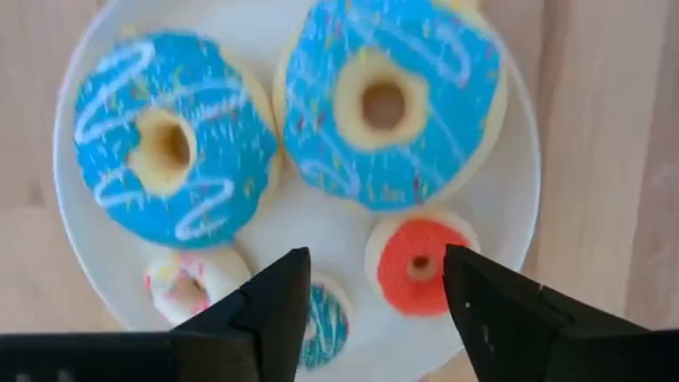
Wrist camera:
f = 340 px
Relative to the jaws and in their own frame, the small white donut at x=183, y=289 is 3 inches to the left, 1 inch down and 1 inch forward.
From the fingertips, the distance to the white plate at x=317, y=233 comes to 2 inches.
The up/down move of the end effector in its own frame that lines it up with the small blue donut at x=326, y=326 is 2 inches down.
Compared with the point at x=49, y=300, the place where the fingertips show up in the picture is higher.
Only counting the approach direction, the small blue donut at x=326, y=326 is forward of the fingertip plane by 1 inch.
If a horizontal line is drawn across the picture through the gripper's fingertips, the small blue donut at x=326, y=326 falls below it.
